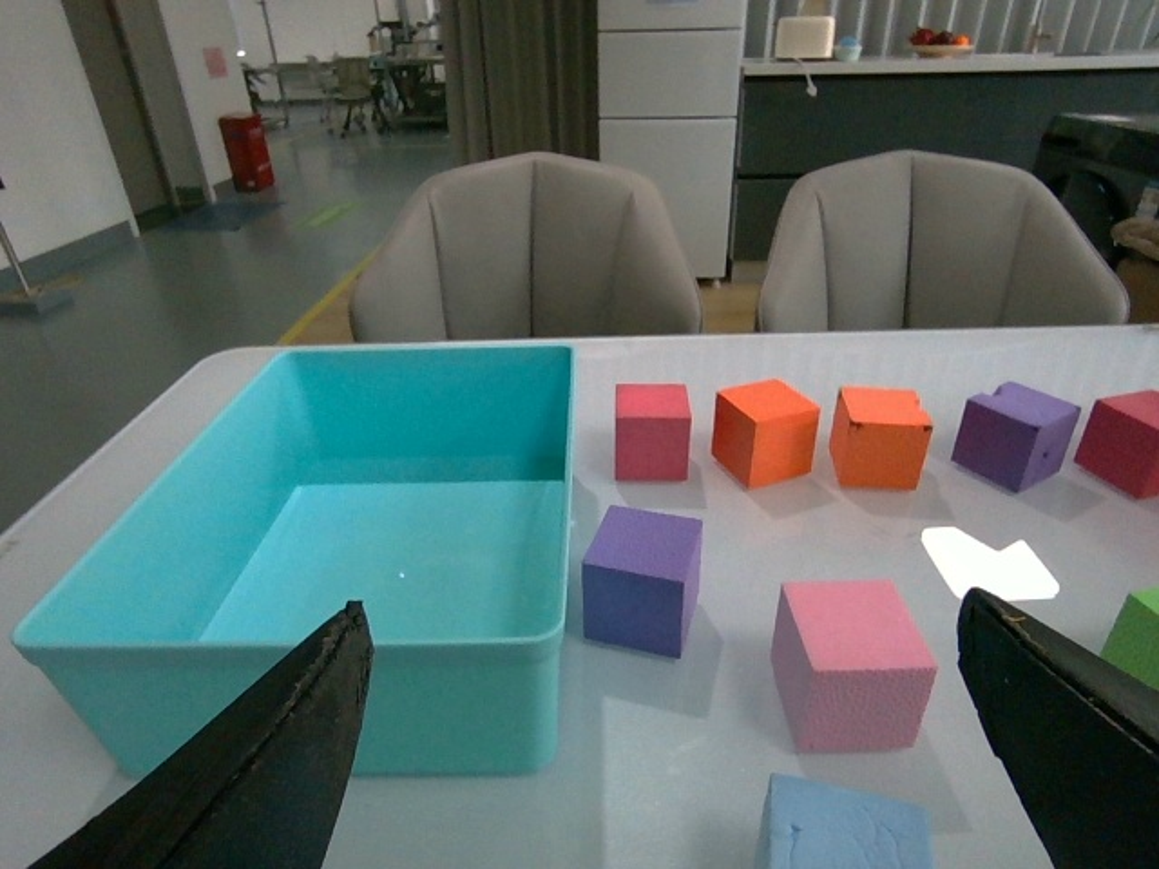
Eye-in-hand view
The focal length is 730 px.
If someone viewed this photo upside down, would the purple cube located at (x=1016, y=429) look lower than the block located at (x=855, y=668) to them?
yes
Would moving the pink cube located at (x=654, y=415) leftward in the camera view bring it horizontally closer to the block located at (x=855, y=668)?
no
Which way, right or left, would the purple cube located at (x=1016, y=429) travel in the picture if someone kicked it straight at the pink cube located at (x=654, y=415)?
left
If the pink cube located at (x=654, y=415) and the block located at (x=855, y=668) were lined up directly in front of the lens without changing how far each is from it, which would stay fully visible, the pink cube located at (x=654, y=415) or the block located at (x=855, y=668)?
the block
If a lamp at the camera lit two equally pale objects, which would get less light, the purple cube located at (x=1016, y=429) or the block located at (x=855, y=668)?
the purple cube
